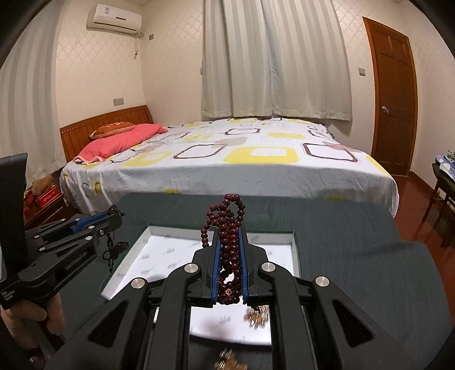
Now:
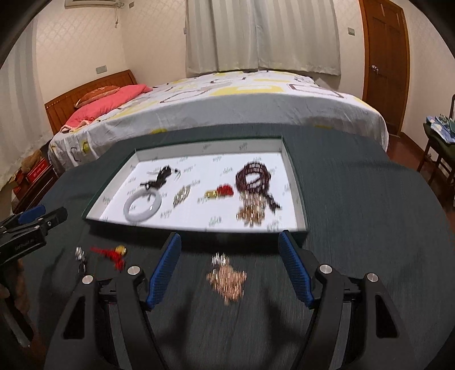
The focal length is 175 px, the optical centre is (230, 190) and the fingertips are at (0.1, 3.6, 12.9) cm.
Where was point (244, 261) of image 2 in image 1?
[247, 357]
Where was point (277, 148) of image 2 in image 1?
[288, 241]
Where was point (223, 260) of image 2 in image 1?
[229, 355]
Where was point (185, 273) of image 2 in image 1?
[197, 360]
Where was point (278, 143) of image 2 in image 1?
[289, 237]
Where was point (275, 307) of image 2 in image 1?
out of view
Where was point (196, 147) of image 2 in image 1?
[208, 233]
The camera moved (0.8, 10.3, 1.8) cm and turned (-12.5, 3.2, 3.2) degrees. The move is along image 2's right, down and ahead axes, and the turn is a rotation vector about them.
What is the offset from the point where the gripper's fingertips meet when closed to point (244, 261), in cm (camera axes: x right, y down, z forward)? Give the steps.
In image 1: (247, 357)
Lens distortion: too large to triangulate
Depth by eye: about 17.8 cm
Right of the camera: about 1.6 cm
Down from the camera: about 7.7 cm
From the fingertips = (right, down, depth) - fingertips = (1.6, 7.7, 17.8) - (0.1, 3.6, 12.9) = (1.5, 4.1, 4.9) cm
Between the fingers? no
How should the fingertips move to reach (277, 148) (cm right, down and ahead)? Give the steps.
In image 1: (288, 241)
Lens distortion: too large to triangulate
Depth by eye: about 32.4 cm
Right of the camera: about 9.2 cm
Down from the camera: about -8.1 cm
From the fingertips = (right, down, depth) - fingertips = (9.2, -8.1, 32.4) - (0.1, 3.6, 12.9) = (9.1, -11.7, 19.5) cm
Between the fingers? no
